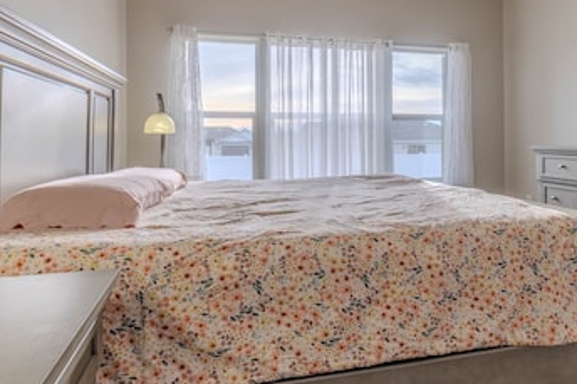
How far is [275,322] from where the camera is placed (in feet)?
4.29

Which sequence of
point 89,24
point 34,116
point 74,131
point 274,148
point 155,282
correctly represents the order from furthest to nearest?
point 274,148 > point 89,24 > point 74,131 > point 34,116 > point 155,282

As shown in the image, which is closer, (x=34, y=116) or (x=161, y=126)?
(x=34, y=116)

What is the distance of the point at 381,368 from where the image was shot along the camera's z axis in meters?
1.37

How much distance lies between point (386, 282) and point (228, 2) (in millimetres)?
3498

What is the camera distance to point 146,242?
132 centimetres

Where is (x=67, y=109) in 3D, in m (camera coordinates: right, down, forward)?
(-1.12, -0.44, 2.33)

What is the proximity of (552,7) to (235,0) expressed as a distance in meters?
3.07

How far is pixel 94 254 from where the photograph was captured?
50.3 inches

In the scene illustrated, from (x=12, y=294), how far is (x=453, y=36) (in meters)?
4.54

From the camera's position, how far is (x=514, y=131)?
4449 mm

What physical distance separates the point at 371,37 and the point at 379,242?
339cm

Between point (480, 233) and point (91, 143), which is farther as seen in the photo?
point (91, 143)

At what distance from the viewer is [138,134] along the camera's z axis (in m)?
4.05

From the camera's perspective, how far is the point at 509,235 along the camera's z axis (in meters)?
1.42

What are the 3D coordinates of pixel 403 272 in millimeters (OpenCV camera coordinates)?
(373, 251, 1360)

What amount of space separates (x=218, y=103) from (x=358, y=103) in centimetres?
138

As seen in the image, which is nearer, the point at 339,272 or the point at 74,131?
the point at 339,272

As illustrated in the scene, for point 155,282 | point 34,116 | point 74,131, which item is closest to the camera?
point 155,282

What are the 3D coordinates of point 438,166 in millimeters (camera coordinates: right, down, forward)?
(1693, -290, 4604)

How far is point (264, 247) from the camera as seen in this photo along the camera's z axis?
132cm

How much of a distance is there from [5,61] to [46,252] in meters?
0.83

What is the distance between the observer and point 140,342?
1.27 meters
